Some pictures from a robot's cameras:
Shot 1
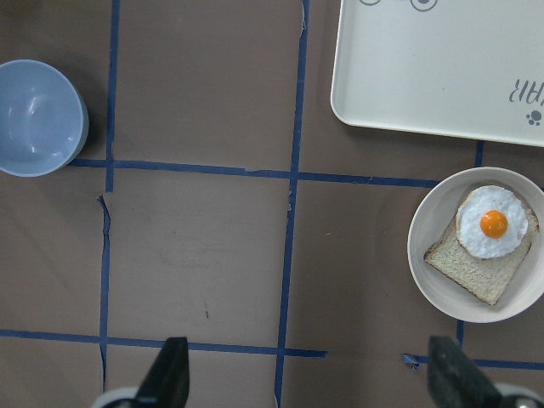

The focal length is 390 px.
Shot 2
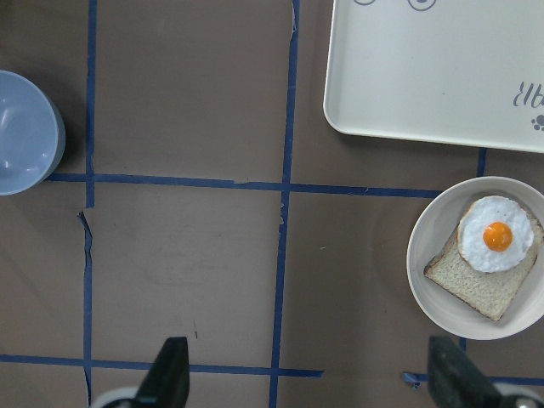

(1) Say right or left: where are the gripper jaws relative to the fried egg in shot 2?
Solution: Left
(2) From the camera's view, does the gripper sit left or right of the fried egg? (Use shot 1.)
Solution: Left
